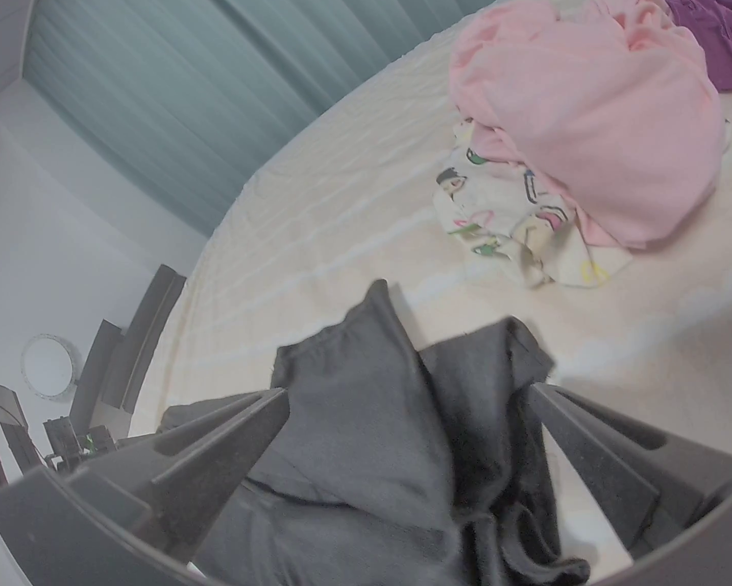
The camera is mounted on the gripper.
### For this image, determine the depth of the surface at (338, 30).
About 91.0cm

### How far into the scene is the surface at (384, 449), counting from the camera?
About 14.6cm

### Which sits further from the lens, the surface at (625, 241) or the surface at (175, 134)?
The surface at (175, 134)

